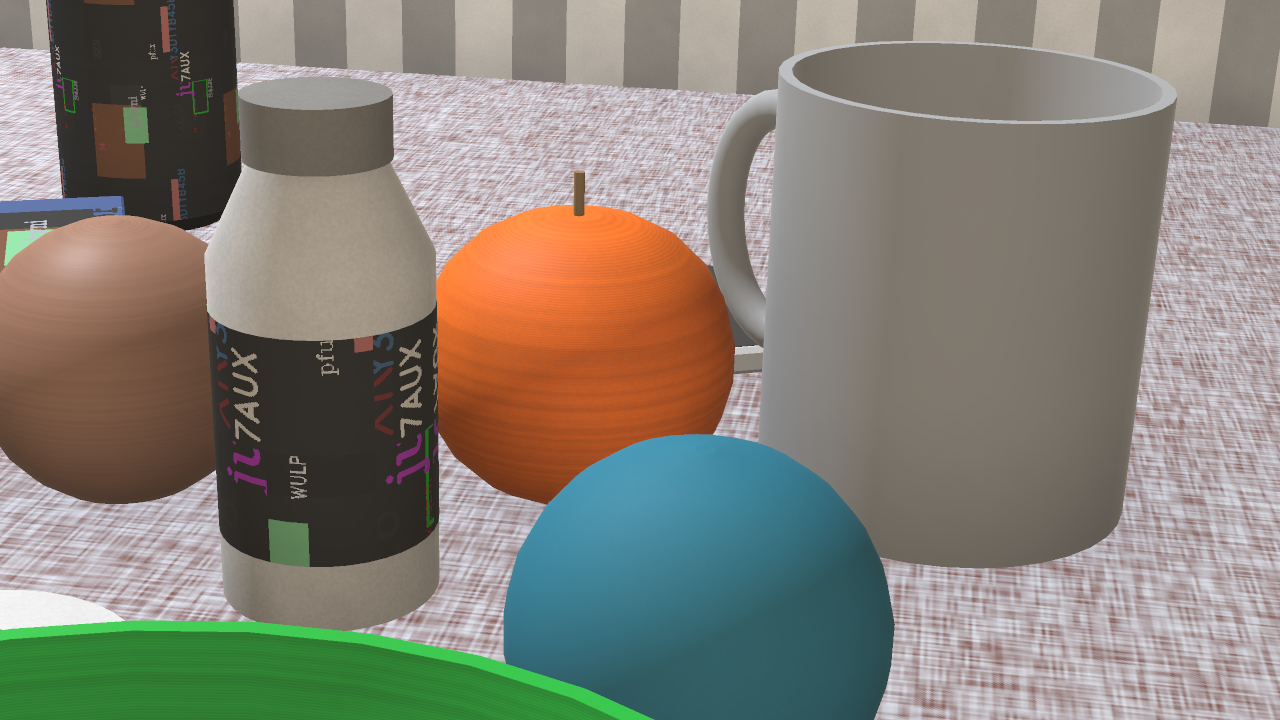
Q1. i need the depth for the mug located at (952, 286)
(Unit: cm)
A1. Looks like 39 centimeters.

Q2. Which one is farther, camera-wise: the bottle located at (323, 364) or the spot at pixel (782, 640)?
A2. the bottle located at (323, 364)

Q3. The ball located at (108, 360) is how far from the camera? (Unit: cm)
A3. Its depth is about 40 centimeters.

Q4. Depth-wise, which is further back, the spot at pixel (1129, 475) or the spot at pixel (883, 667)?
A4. The spot at pixel (1129, 475) is the more distant one.

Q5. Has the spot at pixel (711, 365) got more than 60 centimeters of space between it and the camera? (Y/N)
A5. N

